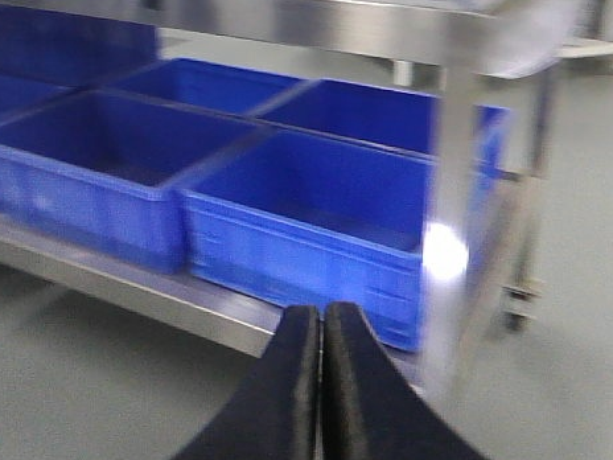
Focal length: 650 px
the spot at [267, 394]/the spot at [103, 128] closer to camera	the spot at [267, 394]
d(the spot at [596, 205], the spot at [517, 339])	0.81 meters
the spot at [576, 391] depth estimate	1.42 meters
